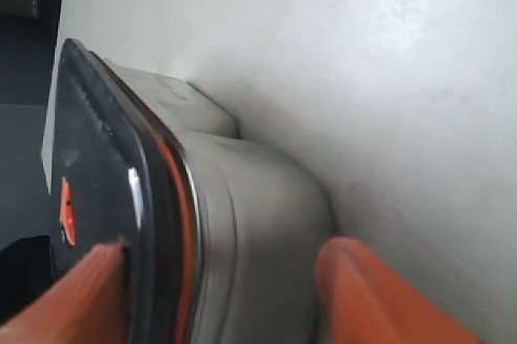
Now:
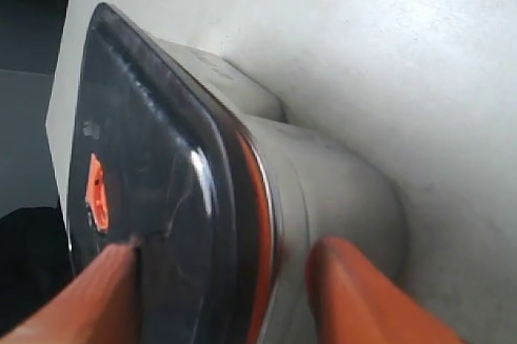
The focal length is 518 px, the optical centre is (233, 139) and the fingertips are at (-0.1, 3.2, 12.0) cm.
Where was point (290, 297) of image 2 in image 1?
[221, 292]
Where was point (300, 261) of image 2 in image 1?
[229, 259]
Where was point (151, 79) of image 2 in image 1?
[99, 105]
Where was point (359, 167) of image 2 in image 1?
[292, 172]
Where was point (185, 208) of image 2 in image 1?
[124, 220]
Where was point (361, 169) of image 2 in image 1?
[294, 174]
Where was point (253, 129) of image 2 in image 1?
[188, 145]
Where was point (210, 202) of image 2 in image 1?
[141, 211]
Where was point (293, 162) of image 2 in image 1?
[223, 171]
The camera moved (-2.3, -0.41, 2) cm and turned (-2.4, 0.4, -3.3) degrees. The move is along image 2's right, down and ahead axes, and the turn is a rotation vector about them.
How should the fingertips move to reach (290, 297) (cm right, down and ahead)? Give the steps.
Same point in image 1: (221, 292)
Lens distortion: small
With the camera's turn undone = (221, 292) rotated by (2.4, -0.4, 3.3) degrees = (209, 268)
Disparity in x = 209 - 290 = -81 px
Pixels from centre = 209 - 233 = -24 px
Depth = (focal length × move right - pixels from centre × move ahead) / disparity = (518 × (-2.3) - (-24) × 2) / (-81) = (-1191.4 - (-48)) / (-81) = -1143.4 / (-81) = 14.1 cm
Right of the camera = (x - centre x) × depth / focal length = (290 - 233) × 14.1 / 518 = 1.6 cm
Down from the camera = (y - centre y) × depth / focal length = (297 - 139) × 14.1 / 518 = 4.3 cm
From the fingertips = (right, down, depth) - fingertips = (1.6, 4.3, 14.1) - (-0.1, 3.2, 12.0) = (1.7, 1.1, 2.1) cm
If I closed now, would that point be between the fingertips? no
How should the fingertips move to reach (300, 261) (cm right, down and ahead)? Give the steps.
Same point in image 1: (229, 259)
Lens distortion: small
With the camera's turn undone = (229, 259) rotated by (2.4, -0.4, 3.3) degrees = (219, 236)
Disparity in x = 219 - 300 = -81 px
Pixels from centre = 219 - 233 = -14 px
Depth = (focal length × move right - pixels from centre × move ahead) / disparity = (518 × (-2.3) - (-14) × 2) / (-81) = (-1191.4 - (-28)) / (-81) = -1163.4 / (-81) = 14.4 cm
Right of the camera = (x - centre x) × depth / focal length = (300 - 233) × 14.4 / 518 = 1.9 cm
Down from the camera = (y - centre y) × depth / focal length = (261 - 139) × 14.4 / 518 = 3.4 cm
From the fingertips = (right, down, depth) - fingertips = (1.9, 3.4, 14.4) - (-0.1, 3.2, 12.0) = (2.0, 0.2, 2.4) cm
If I closed now, would that point be between the fingertips? no
